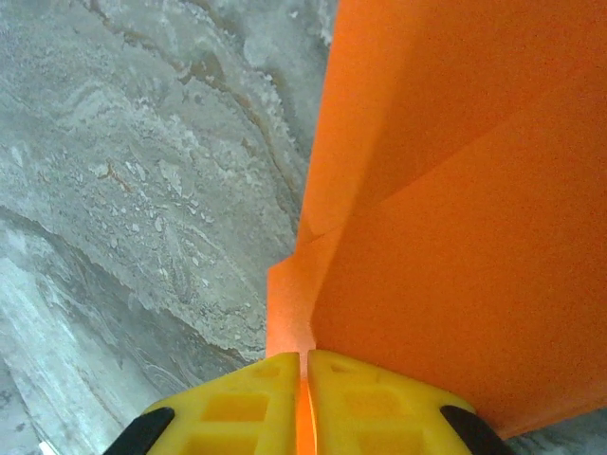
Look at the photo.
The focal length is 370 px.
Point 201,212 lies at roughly 10 cm from the camera.
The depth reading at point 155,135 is 10 cm.
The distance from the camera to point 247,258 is 10 cm.
